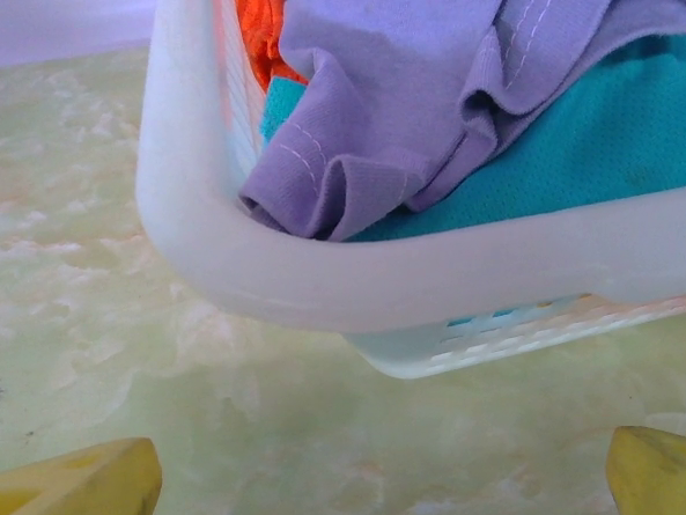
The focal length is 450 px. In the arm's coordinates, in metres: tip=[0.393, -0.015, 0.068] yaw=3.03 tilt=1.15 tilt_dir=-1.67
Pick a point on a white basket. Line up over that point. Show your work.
White basket: pixel (401, 298)
Where the gripper would land: (381, 454)
Error right in the picture ≈ 0.005 m
Error up in the picture ≈ 0.008 m
Picture right, in the arm's axes = (cos(yaw), sin(yaw)) = (cos(3.03), sin(3.03)) = (-0.994, 0.111)
Picture up, in the arm's axes = (-sin(yaw), cos(yaw)) = (-0.111, -0.994)
Move = error right · picture right + error up · picture up = 0.005 · (-0.994, 0.111) + 0.008 · (-0.111, -0.994) = (-0.006, -0.007) m
New position = tip + move = (0.393, -0.015) + (-0.006, -0.007) = (0.387, -0.022) m
Distance to move = √((-0.006)² + (-0.007)²) = 0.009 m
Lined up before the move (within 0.02 m)? 0.009 < 0.02, so yes
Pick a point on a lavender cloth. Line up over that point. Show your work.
Lavender cloth: pixel (422, 89)
Where the gripper would land: (381, 454)
Error right in the picture ≈ 0.014 m
Error up in the picture ≈ 0.066 m
Picture right, in the arm's axes = (cos(yaw), sin(yaw)) = (cos(3.03), sin(3.03)) = (-0.994, 0.111)
Picture up, in the arm's axes = (-sin(yaw), cos(yaw)) = (-0.111, -0.994)
Move = error right · picture right + error up · picture up = 0.014 · (-0.994, 0.111) + 0.066 · (-0.111, -0.994) = (-0.021, -0.064) m
New position = tip + move = (0.393, -0.015) + (-0.021, -0.064) = (0.372, -0.079) m
Distance to move = √((-0.021)² + (-0.064)²) = 0.067 m
Lined up before the move (within 0.02 m)? 0.067 ≥ 0.02, so no
